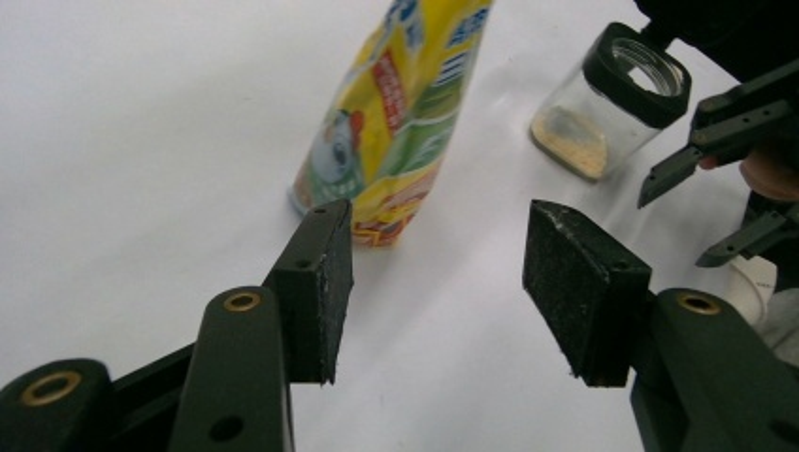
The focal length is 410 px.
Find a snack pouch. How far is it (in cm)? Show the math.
Position in the image: (375, 155)
Opposite edges: (343, 81), (451, 135)
Size in the image = √((451 - 343)² + (135 - 81)²) = 121 px
Real size ≈ 4.9 cm
Distance = focal length × real size / size in the image = 410 × 4.9 / 121 = 16.6 cm
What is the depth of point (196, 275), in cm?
19.9
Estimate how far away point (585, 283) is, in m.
0.079
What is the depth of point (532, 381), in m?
0.232
